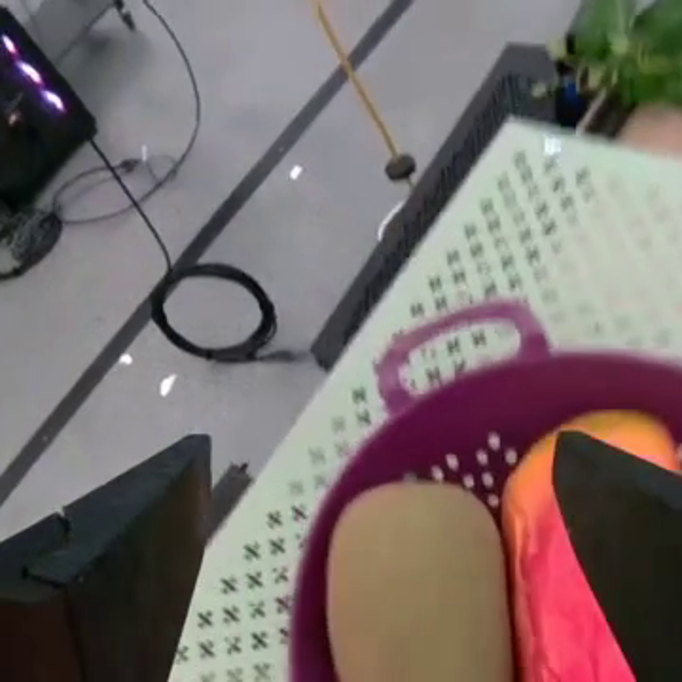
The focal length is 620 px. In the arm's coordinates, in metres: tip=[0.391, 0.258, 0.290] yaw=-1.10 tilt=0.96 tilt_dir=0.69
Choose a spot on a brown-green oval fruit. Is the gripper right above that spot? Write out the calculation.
Brown-green oval fruit: pixel (410, 574)
Going straight down, the gripper lands at: (433, 543)
Offset right in the picture ~ -0.006 m
Offset up in the picture ~ -0.007 m
Picture right, in the arm's axes = (cos(yaw), sin(yaw)) = (cos(-1.10), sin(-1.10)) = (0.454, -0.891)
Picture up, in the arm's axes = (-sin(yaw), cos(yaw)) = (0.891, 0.454)
Move = offset right * picture right + offset up * picture up = -0.006 * (0.454, -0.891) + (-0.007) * (0.891, 0.454) = (-0.009, 0.002) m
New position = tip + move = (0.391, 0.258) + (-0.009, 0.002) = (0.382, 0.260) m
Length of the move = sqrt((-0.009)**2 + 0.002**2) = 0.009 m
Lined up (within 0.02 m)? 0.009 < 0.02, so yes
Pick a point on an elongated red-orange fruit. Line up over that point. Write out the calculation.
Elongated red-orange fruit: pixel (556, 584)
Going straight down, the gripper lands at: (433, 543)
Offset right in the picture ~ 0.029 m
Offset up in the picture ~ -0.009 m
Picture right, in the arm's axes = (cos(yaw), sin(yaw)) = (cos(-1.10), sin(-1.10)) = (0.454, -0.891)
Picture up, in the arm's axes = (-sin(yaw), cos(yaw)) = (0.891, 0.454)
Move = offset right * picture right + offset up * picture up = 0.029 * (0.454, -0.891) + (-0.009) * (0.891, 0.454) = (0.005, -0.030) m
New position = tip + move = (0.391, 0.258) + (0.005, -0.030) = (0.396, 0.228) m
Length of the move = sqrt(0.005**2 + (-0.030)**2) = 0.030 m
Lined up to begin with (within 0.02 m)? 0.030 >= 0.02, so no
